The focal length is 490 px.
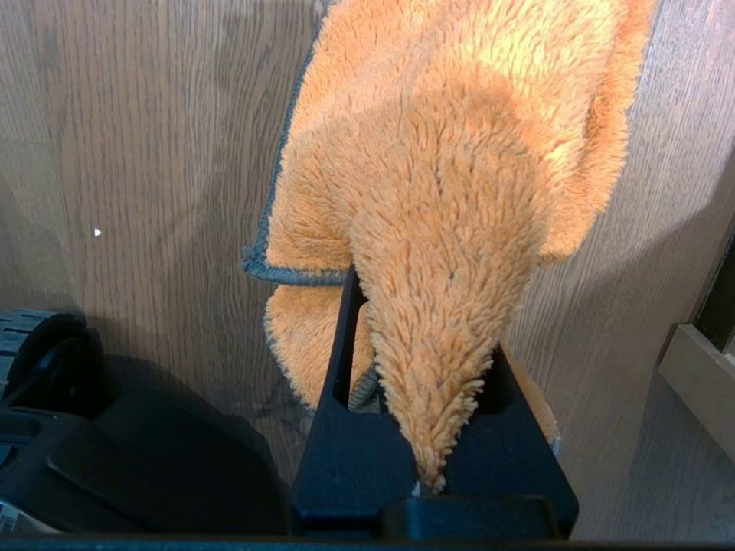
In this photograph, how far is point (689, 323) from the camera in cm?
52.6

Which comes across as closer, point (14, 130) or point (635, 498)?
point (14, 130)

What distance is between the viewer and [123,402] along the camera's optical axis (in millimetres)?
483

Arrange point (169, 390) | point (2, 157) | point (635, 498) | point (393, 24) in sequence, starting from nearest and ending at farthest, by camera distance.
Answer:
point (393, 24)
point (2, 157)
point (169, 390)
point (635, 498)

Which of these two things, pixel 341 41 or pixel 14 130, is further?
pixel 14 130

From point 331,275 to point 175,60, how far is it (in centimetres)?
36.3

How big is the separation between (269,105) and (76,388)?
1.104 ft

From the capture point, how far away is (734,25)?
0.401m

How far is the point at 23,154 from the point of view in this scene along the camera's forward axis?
450 millimetres

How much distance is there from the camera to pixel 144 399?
499 millimetres

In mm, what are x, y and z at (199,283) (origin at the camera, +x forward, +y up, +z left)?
(500, -7, 172)

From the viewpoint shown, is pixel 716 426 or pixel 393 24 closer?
pixel 393 24

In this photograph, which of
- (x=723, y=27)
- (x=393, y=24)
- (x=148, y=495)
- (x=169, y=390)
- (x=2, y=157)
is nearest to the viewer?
(x=393, y=24)

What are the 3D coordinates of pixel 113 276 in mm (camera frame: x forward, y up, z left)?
(500, -1, 261)

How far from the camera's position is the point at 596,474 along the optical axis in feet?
2.027

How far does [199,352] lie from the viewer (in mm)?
533

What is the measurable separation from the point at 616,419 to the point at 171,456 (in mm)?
491

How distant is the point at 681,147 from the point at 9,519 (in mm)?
584

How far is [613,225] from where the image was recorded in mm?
470

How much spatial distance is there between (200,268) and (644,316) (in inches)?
18.26

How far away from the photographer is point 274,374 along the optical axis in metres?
0.543

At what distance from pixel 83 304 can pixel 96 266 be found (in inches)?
1.95

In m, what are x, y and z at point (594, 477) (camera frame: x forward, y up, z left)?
(0.620, -0.256, -0.287)
